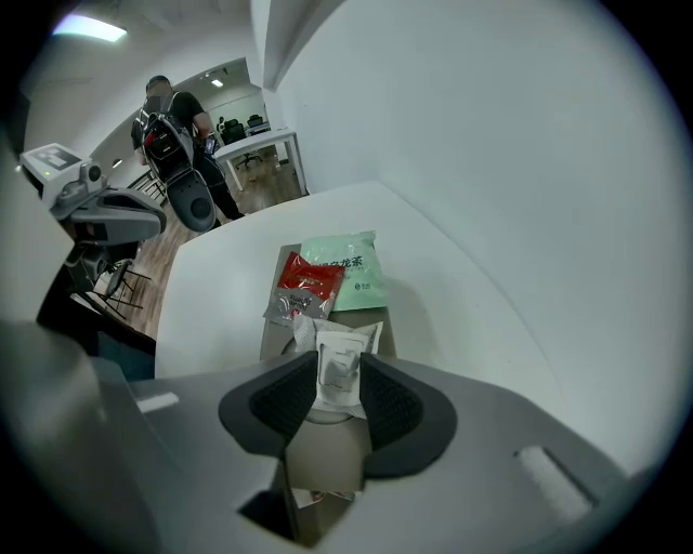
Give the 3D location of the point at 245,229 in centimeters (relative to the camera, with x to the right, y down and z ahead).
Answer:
(-23.1, -10.4, 34.1)

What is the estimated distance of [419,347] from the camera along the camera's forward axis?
0.184 meters

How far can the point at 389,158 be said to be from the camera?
1.184 feet

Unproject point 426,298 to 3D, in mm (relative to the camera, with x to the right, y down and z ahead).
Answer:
(119, 34, 222)

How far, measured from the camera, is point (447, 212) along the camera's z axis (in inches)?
10.68

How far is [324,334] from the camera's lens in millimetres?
130

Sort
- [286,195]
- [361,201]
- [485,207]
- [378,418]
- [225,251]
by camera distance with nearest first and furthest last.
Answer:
[378,418] → [485,207] → [225,251] → [361,201] → [286,195]

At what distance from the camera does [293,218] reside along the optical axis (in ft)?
1.153

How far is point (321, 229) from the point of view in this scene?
0.321 meters

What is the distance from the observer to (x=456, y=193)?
0.236 m

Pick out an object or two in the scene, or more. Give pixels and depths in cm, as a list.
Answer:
- white packet (338, 363): 12.5 cm
- green packet (349, 271): 16.1 cm
- red packet (312, 284): 15.5 cm

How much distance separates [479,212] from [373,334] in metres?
0.258

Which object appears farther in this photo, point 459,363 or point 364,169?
point 364,169

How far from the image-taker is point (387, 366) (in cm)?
8.5

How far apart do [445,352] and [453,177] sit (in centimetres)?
27.8

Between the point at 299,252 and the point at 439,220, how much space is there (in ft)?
0.931

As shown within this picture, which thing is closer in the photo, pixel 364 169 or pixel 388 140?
pixel 388 140

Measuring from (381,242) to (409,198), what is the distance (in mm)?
168
